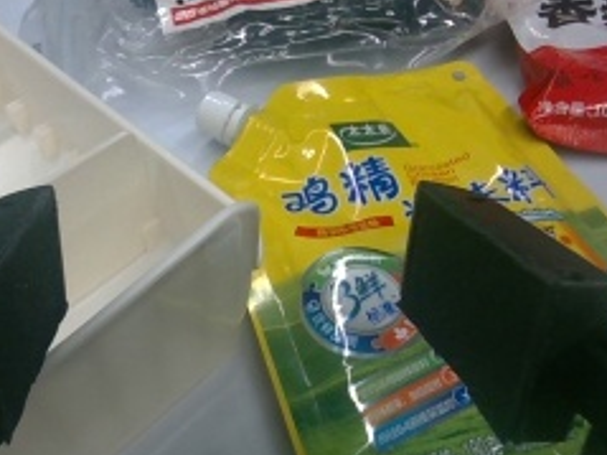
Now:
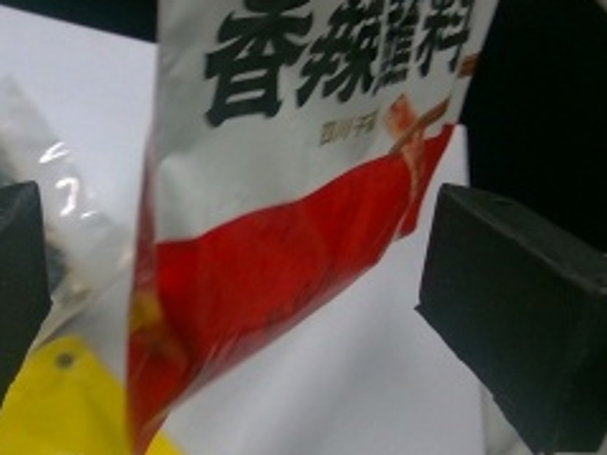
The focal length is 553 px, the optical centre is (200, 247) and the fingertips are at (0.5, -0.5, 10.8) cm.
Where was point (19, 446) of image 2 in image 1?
[425, 111]
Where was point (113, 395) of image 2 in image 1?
[496, 102]
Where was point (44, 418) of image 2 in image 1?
[443, 103]
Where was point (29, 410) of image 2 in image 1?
[433, 96]
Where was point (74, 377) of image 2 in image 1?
[467, 86]
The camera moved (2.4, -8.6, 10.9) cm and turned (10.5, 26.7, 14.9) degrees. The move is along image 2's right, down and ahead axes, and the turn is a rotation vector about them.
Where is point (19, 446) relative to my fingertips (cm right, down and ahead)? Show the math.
Match in image 1: (425, 111)
Lens distortion: small
With the camera's turn undone = (425, 111) rotated by (-10.5, -26.7, -14.9) degrees = (130, 204)
Disparity in y = 204 - 446 = -242 px
Pixels from centre = 204 - 247 = -43 px
Depth = (focal length * move down - pixels from centre * move ahead) / disparity = (553 * (-8.6) - (-43) * 10.9) / (-242) = (-4755.8 - (-468.7)) / (-242) = -4287.1 / (-242) = 17.7 cm
Right of the camera = (x - centre x) * depth / focal length = (19 - 200) * 17.7 / 553 = -5.8 cm
Down from the camera = (y - centre y) * depth / focal length = (446 - 247) * 17.7 / 553 = 6.4 cm
Offset = (right, down, depth) - fingertips = (-5.8, 6.4, 17.7) - (0.5, -0.5, 10.8) = (-6.3, 6.9, 6.9) cm
Is that point where the fingertips would close? no
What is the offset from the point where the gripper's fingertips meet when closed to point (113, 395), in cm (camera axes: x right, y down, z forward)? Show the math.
Match in image 1: (496, 102)
Lens distortion: small
With the camera's turn undone = (496, 102) rotated by (-10.5, -26.7, -14.9) degrees = (184, 187)
Disparity in y = 187 - 395 = -208 px
Pixels from centre = 187 - 247 = -60 px
Depth = (focal length * move down - pixels from centre * move ahead) / disparity = (553 * (-8.6) - (-60) * 10.9) / (-208) = (-4755.8 - (-654)) / (-208) = -4101.8 / (-208) = 19.7 cm
Right of the camera = (x - centre x) * depth / focal length = (113 - 200) * 19.7 / 553 = -3.1 cm
Down from the camera = (y - centre y) * depth / focal length = (395 - 247) * 19.7 / 553 = 5.3 cm
Offset = (right, down, depth) - fingertips = (-3.1, 5.3, 19.7) - (0.5, -0.5, 10.8) = (-3.6, 5.8, 8.9) cm
Is that point where the fingertips would close? no
